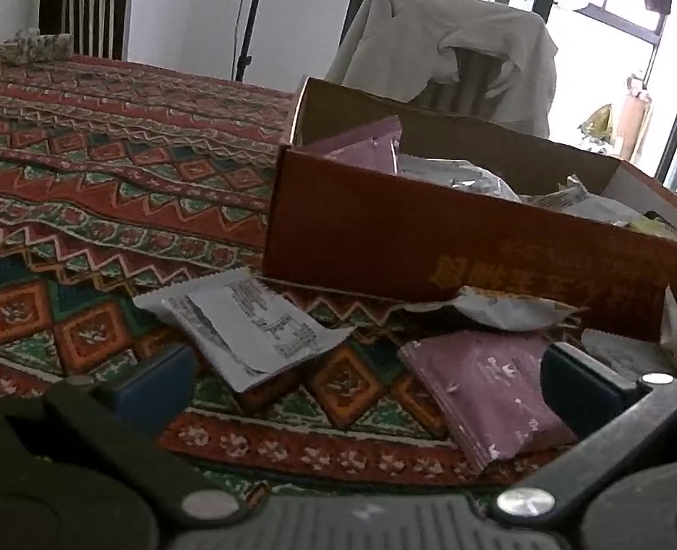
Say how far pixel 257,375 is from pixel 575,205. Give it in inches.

10.4 inches

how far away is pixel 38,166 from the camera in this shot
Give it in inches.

13.0 inches

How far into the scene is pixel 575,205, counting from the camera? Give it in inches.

13.9 inches

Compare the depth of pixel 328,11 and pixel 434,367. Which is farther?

pixel 328,11

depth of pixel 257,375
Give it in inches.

7.8 inches

